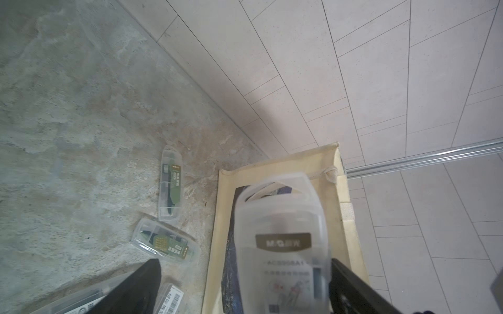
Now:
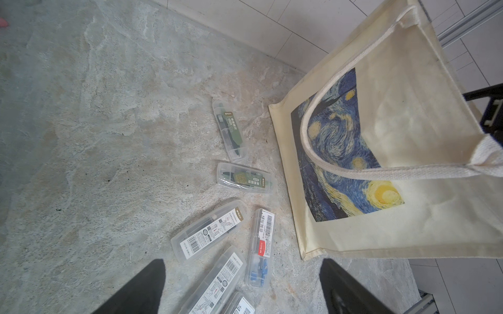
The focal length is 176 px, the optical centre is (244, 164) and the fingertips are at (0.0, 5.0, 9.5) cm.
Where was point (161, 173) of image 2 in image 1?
[56, 214]
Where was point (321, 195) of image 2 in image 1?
[235, 287]
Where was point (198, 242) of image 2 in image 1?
out of view
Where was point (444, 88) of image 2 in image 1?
[341, 245]
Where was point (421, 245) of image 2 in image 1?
out of view
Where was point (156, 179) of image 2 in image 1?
[44, 221]
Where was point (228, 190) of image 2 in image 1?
[141, 253]
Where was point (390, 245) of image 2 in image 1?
out of view
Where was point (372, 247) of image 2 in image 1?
out of view
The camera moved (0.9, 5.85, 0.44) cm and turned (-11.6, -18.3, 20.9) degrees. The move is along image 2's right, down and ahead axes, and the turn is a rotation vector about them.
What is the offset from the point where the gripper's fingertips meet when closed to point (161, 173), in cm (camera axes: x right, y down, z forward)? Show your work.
Match in image 1: (56, 214)
Lens distortion: small
Corrected for the turn = (56, 214) rotated by (11.6, 18.3, -20.9) degrees = (169, 210)
Disparity in y = 210 - 173 = 37 px
Pixels from centre = 210 - 164 = 46 px
Depth = (focal length * move down - pixels from centre * move ahead) / disparity = (176 * 5.85 - 46 * 0.44) / 37 = (1029.6 - 20.24) / 37 = 1009.36 / 37 = 27.3 cm
Right of the camera = (x - centre x) * depth / focal length = (161 - 244) * 27.3 / 176 = -12.9 cm
Down from the camera = (y - centre y) * depth / focal length = (173 - 164) * 27.3 / 176 = 1.4 cm
Offset = (right, down, depth) - fingertips = (-12.9, 1.4, 27.3) - (0.0, 5.0, 9.5) = (-12.9, -3.6, 17.8) cm
Would closing now pinch that exact spot? no
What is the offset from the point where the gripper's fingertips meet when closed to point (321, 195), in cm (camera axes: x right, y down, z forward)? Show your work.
Match in image 1: (235, 287)
Lens distortion: small, but non-square pixels can throw off triangulation
Depth by eye ≈ 30.6 cm
Right of the camera ≈ 13.4 cm
Down from the camera ≈ 5.1 cm
Offset = (right, down, depth) - fingertips = (13.4, 5.1, 30.6) - (0.0, 5.0, 9.5) = (13.4, 0.1, 21.1) cm
Would closing now pinch that exact spot? no
